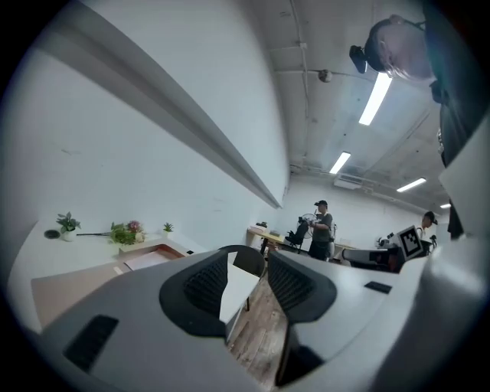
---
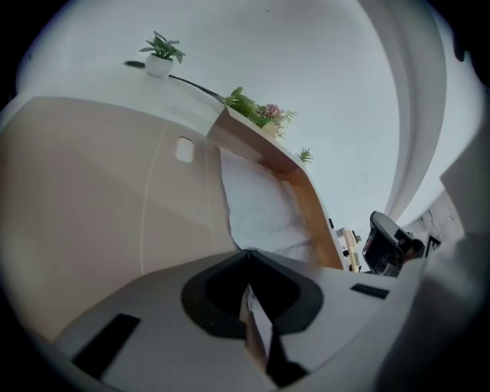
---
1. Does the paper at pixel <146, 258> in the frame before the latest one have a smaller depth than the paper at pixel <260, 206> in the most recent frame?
Nope.
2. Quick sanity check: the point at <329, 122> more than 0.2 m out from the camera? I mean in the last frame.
Yep.
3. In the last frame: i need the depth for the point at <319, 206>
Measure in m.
0.2
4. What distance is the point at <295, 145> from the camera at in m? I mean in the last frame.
0.4
